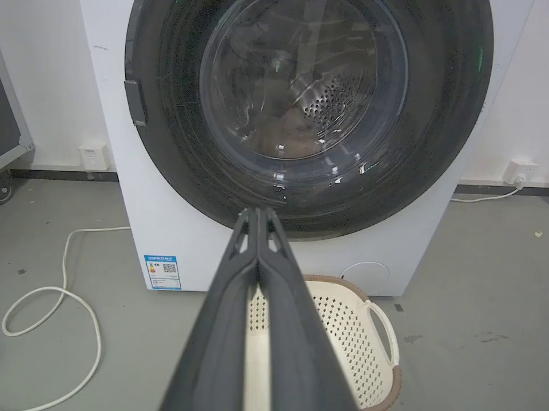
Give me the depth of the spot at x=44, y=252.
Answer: 76 cm or so.
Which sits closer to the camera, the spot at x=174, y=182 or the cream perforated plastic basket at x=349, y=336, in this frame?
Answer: The spot at x=174, y=182, it seems.
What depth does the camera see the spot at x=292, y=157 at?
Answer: About 51 cm.
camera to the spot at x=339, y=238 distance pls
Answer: That's 58 cm.
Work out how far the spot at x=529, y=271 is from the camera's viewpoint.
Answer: Estimated at 83 cm.
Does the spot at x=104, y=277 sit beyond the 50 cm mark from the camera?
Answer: Yes
